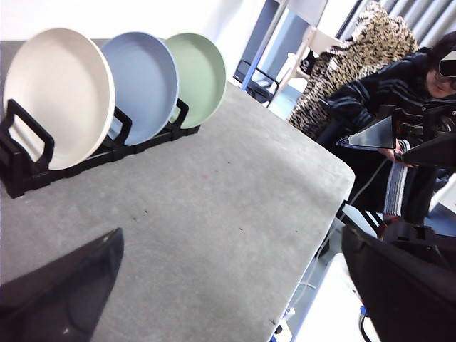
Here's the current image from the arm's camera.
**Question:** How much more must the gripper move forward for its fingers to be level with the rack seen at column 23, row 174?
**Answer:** Approximately 28.9 cm.

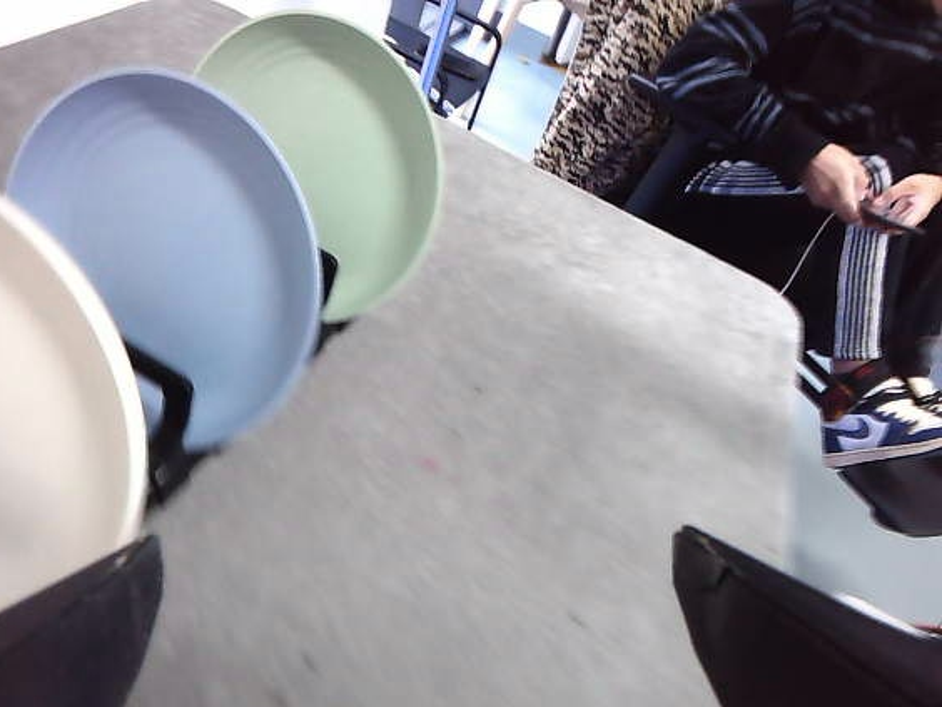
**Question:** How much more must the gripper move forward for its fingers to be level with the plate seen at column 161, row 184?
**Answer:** Approximately 32.4 cm.

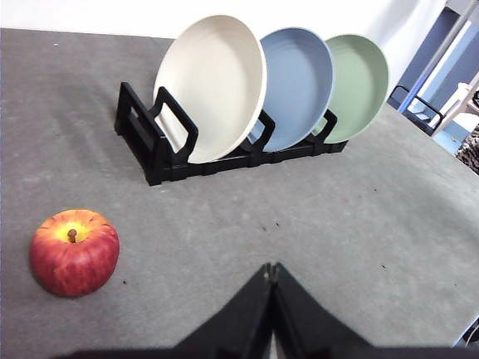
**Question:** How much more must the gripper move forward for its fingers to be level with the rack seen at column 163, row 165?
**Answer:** Approximately 35.0 cm.

